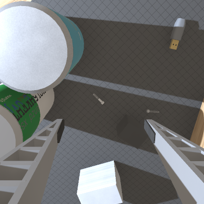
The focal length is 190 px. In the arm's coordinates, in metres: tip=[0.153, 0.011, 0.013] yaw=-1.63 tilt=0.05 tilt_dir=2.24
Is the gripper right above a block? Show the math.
Block: at (100, 186)
Going straight down, the gripper lands at: (102, 89)
Gap right in the picture ≈ -0.002 m
Gap up in the picture ≈ -0.123 m
Picture right, in the arm's axes = (cos(yaw), sin(yaw)) = (cos(-1.63), sin(-1.63)) = (-0.059, -0.998)
Picture up, in the arm's axes = (-sin(yaw), cos(yaw)) = (0.998, -0.059)
Move = gap right × picture right + gap up × picture up = -0.002 × (-0.059, -0.998) + (-0.123) × (0.998, -0.059) = (-0.123, 0.009) m
New position = tip + move = (0.153, 0.011) + (-0.123, 0.009) = (0.030, 0.020) m
Distance to move = √((-0.123)² + 0.009²) = 0.123 m
Lined up (within 0.02 m)? 0.123 ≥ 0.02, so no
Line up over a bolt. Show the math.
Bolt: at (99, 99)
Going straight down, the gripper lands at: (102, 89)
Gap right in the picture ≈ -0.005 m
Gap up in the picture ≈ -0.013 m
Picture right, in the arm's axes = (cos(yaw), sin(yaw)) = (cos(-1.63), sin(-1.63)) = (-0.059, -0.998)
Picture up, in the arm's axes = (-sin(yaw), cos(yaw)) = (0.998, -0.059)
Move = gap right × picture right + gap up × picture up = -0.005 × (-0.059, -0.998) + (-0.013) × (0.998, -0.059) = (-0.013, 0.006) m
New position = tip + move = (0.153, 0.011) + (-0.013, 0.006) = (0.140, 0.017) m
Distance to move = √((-0.013)² + 0.006²) = 0.014 m
Lined up to begin with (within 0.02 m)? 0.014 < 0.02, so yes
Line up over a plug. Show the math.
Plug: at (177, 33)
Going straight down, the gripper lands at: (102, 89)
Gap right in the picture ≈ 0.093 m
Gap up in the picture ≈ 0.079 m
Picture right, in the arm's axes = (cos(yaw), sin(yaw)) = (cos(-1.63), sin(-1.63)) = (-0.059, -0.998)
Picture up, in the arm's axes = (-sin(yaw), cos(yaw)) = (0.998, -0.059)
Move = gap right × picture right + gap up × picture up = 0.093 × (-0.059, -0.998) + 0.079 × (0.998, -0.059) = (0.073, -0.097) m
New position = tip + move = (0.153, 0.011) + (0.073, -0.097) = (0.226, -0.086) m
Distance to move = √(0.073² + (-0.097)²) = 0.121 m
Lined up to begin with (within 0.02 m)? 0.121 ≥ 0.02, so no
